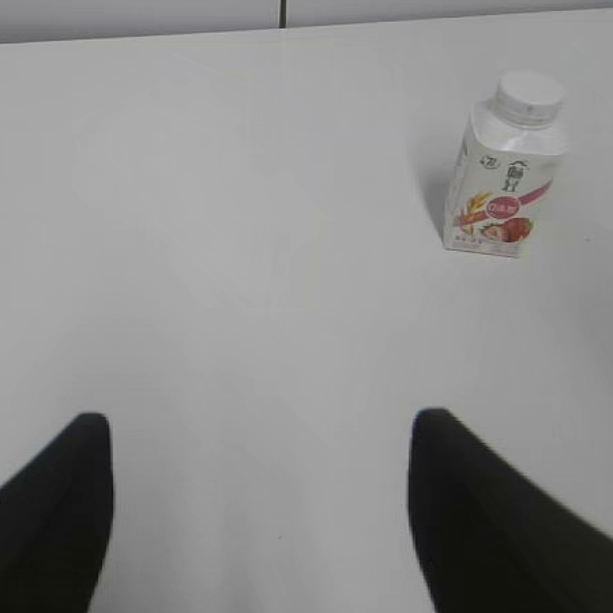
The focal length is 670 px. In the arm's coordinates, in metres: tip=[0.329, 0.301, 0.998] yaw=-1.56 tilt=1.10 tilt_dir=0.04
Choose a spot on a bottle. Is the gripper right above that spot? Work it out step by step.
Bottle: at (514, 146)
Going straight down, the gripper lands: below the image
Error right in the image ≈ 0.137 m
Error up in the image ≈ 0.245 m
Image right, in the arm's axes = (cos(yaw), sin(yaw)) = (cos(-1.56), sin(-1.56)) = (0.011, -1.000)
Image up, in the arm's axes = (-sin(yaw), cos(yaw)) = (1.000, 0.011)
Move = error right × image right + error up × image up = 0.137 × (0.011, -1.000) + 0.245 × (1.000, 0.011) = (0.247, -0.134) m
Goal = tip + move = (0.329, 0.301) + (0.247, -0.134) = (0.576, 0.167) m
Distance to move = √(0.247² + (-0.134)²) = 0.281 m
Lined up (within 0.02 m)? 0.281 ≥ 0.02, so no
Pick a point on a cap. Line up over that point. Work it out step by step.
Cap: at (529, 98)
Going straight down, the gripper lands: below the image
Error right in the image ≈ 0.145 m
Error up in the image ≈ 0.262 m
Image right, in the arm's axes = (cos(yaw), sin(yaw)) = (cos(-1.56), sin(-1.56)) = (0.011, -1.000)
Image up, in the arm's axes = (-sin(yaw), cos(yaw)) = (1.000, 0.011)
Move = error right × image right + error up × image up = 0.145 × (0.011, -1.000) + 0.262 × (1.000, 0.011) = (0.264, -0.142) m
Goal = tip + move = (0.329, 0.301) + (0.264, -0.142) = (0.593, 0.159) m
Distance to move = √(0.264² + (-0.142)²) = 0.300 m
Already lined up (within 0.02 m)? 0.300 ≥ 0.02, so no
